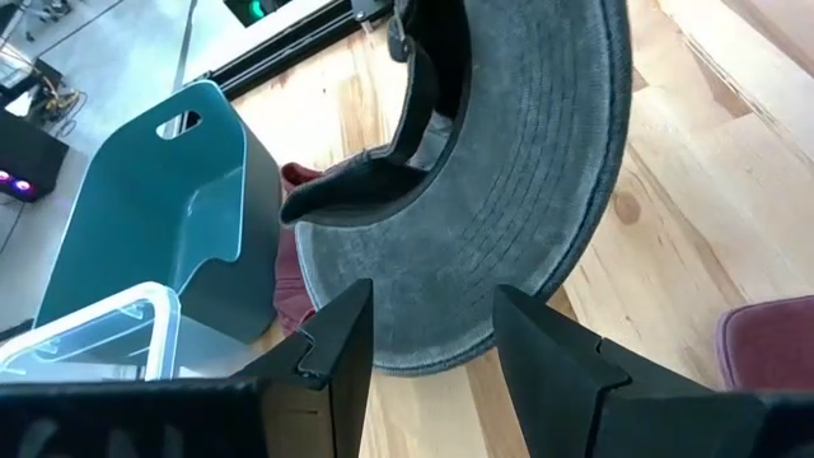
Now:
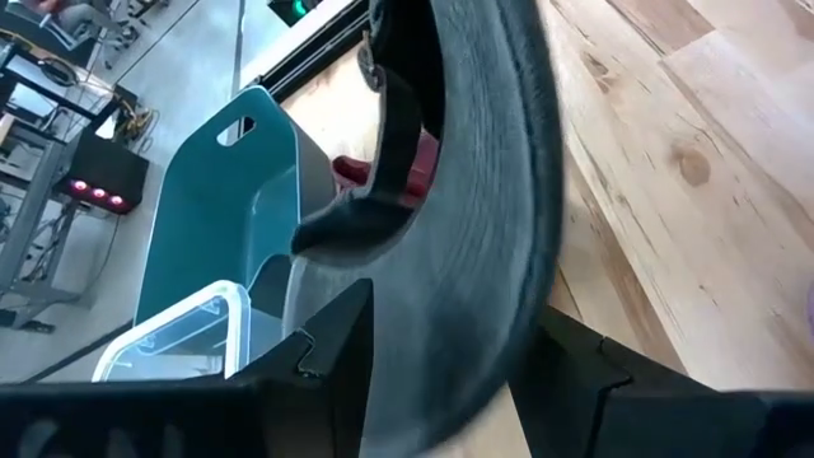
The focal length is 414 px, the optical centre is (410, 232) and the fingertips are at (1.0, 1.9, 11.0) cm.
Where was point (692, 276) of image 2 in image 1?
[620, 308]
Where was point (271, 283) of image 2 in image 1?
[204, 288]
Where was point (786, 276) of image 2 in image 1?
[698, 312]
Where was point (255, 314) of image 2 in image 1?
[184, 321]
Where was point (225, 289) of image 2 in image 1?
[152, 292]
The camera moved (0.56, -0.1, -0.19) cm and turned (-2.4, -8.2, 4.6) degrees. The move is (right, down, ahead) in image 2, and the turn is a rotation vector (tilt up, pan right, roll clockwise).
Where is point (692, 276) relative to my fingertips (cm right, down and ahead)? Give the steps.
Same point in image 1: (620, 308)
Lens distortion: small, but the shift is too small to rely on once the turn is undone
Estimated depth ~ 26.1 cm
Right of the camera ~ 18.1 cm
Down from the camera ~ 2.8 cm
Offset = (right, down, depth) - fingertips = (18.1, 2.8, 26.1) - (1.0, 1.9, 11.0) = (17.1, 0.9, 15.1) cm
Between the fingers? no
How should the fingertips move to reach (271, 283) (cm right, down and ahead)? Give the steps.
Same point in image 1: (204, 288)
Lens distortion: small
Without the rotation = (204, 288) rotated by (2.4, 8.2, -4.6) degrees = (278, 281)
Shift in x = 278 - 271 = 7 px, too small to triangulate
Estimated depth ~ 33.2 cm
Right of the camera = (x - centre x) * depth / focal length = (271 - 410) * 33.2 / 414 = -11.1 cm
Down from the camera = (y - centre y) * depth / focal length = (283 - 232) * 33.2 / 414 = 4.1 cm
Offset = (right, down, depth) - fingertips = (-11.1, 4.1, 33.2) - (1.0, 1.9, 11.0) = (-12.1, 2.2, 22.2) cm
Between the fingers? no
